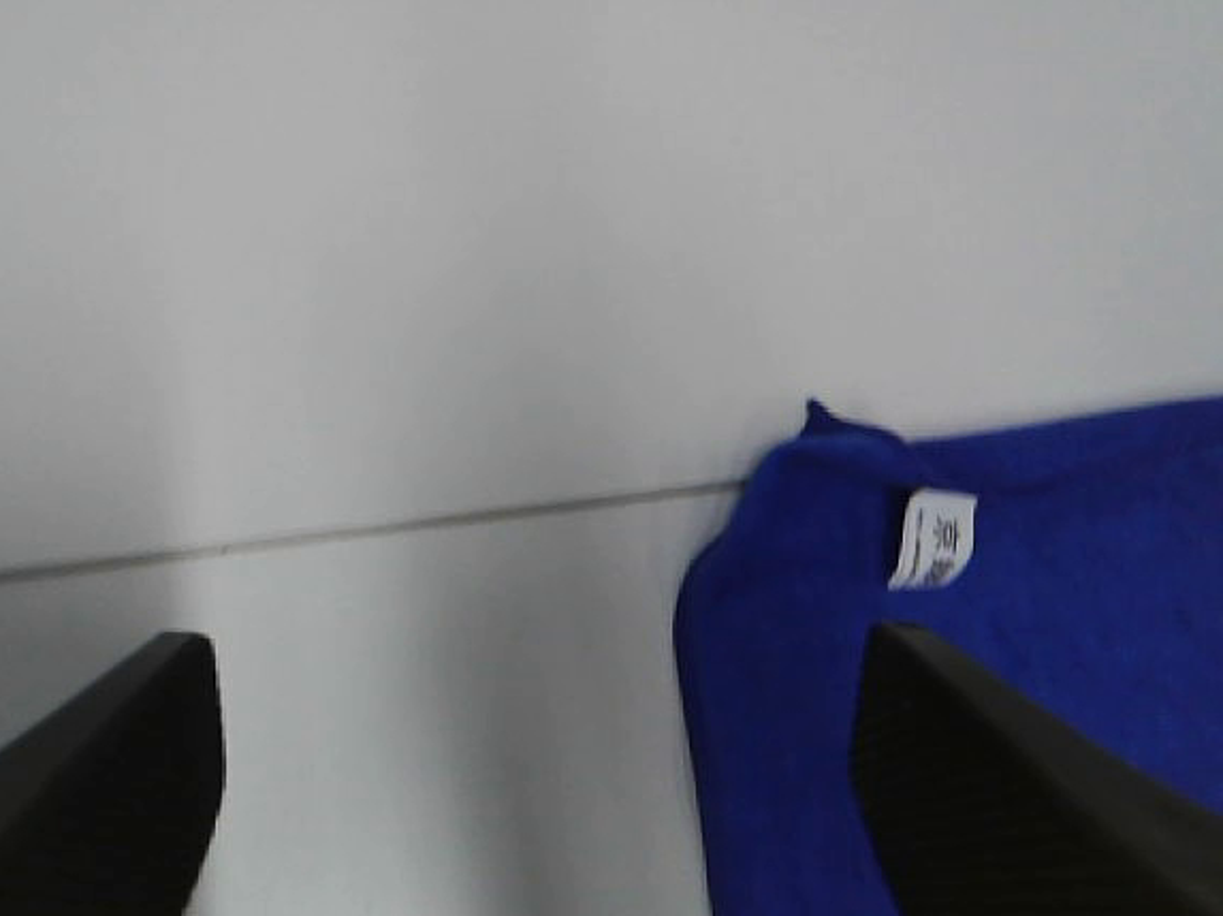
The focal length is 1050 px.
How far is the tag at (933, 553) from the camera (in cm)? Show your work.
True size ≈ 3.0 cm
Opposite edges: (926, 587), (948, 492)
Apparent size = √((948 - 926)² + (587 - 492)²) = 98 px
Depth = focal length · true size / apparent size = 1050 · 3.0 / 98 = 32.1 cm
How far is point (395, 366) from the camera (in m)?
0.344
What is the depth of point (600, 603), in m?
0.320
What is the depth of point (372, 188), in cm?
36.8
